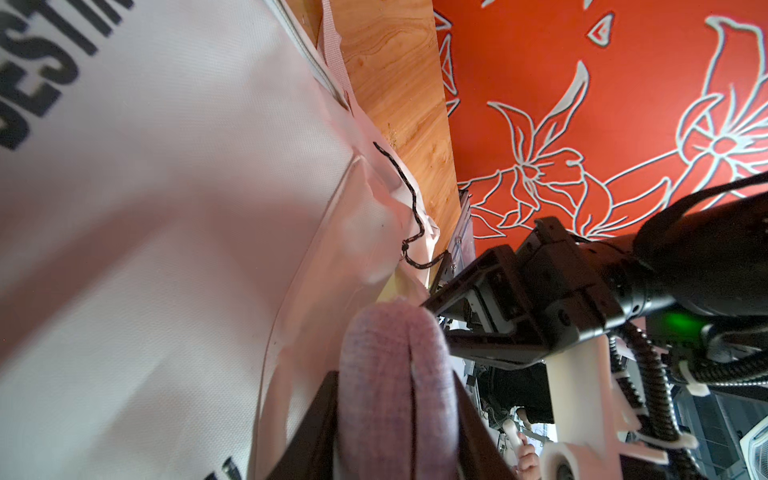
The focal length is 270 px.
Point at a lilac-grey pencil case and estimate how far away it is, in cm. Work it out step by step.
Location: (386, 332)
Endpoints: (338, 388), (456, 390)
Size in pixels = sqrt((456 - 338)^2 + (390 - 388)^2) = 118 px
Actual size: about 3.3 cm
Distance from the camera = focal length * actual size / size in pixels = 270 * 3.3 / 118 = 7.6 cm
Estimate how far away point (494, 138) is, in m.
0.622
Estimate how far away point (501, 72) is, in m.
0.544
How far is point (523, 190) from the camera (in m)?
0.662
